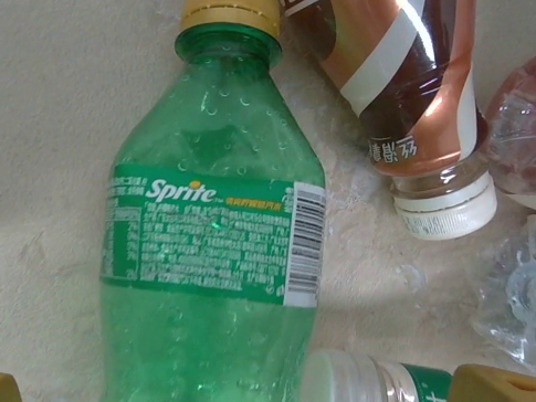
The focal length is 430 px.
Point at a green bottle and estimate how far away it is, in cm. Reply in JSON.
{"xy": [212, 265], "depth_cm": 10.2}
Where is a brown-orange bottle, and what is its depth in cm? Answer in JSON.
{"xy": [389, 31], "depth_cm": 11.5}
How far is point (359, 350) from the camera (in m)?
0.17
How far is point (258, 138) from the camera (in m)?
0.11
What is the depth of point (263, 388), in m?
0.10
